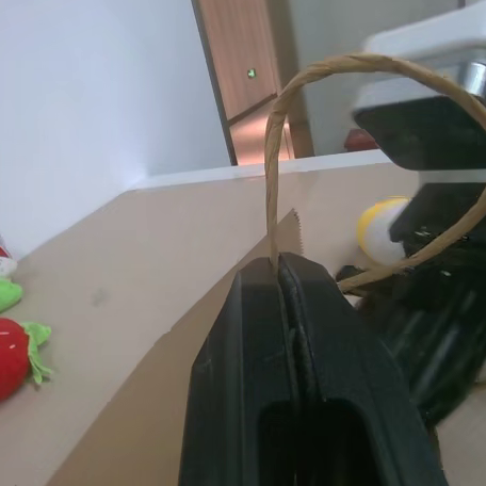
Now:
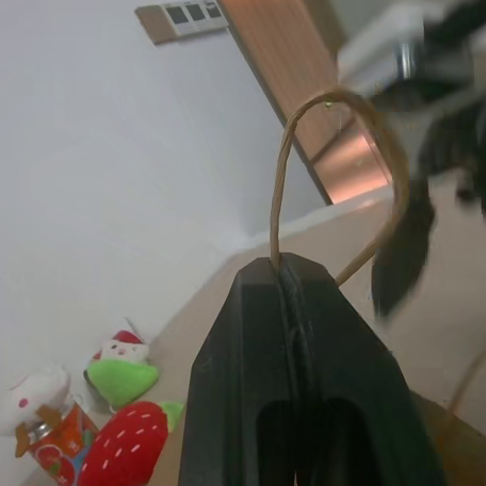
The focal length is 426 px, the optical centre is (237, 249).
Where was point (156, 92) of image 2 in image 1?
out of view
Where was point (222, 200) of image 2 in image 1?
[130, 130]
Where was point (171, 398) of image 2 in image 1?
[35, 320]
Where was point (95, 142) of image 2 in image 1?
out of view
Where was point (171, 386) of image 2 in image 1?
[35, 309]
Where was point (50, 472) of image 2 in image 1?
out of view
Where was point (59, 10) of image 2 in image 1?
out of view
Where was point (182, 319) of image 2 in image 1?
[61, 243]
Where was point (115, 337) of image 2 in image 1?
out of view
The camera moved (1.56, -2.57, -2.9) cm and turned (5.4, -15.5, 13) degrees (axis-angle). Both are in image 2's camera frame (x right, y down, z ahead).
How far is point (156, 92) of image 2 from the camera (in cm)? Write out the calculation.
In image 1: out of view, so can't triangulate
Depth by eye ≈ 92.9 cm
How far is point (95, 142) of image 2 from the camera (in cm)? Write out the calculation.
In image 1: out of view, so can't triangulate
Depth by eye ≈ 80.2 cm
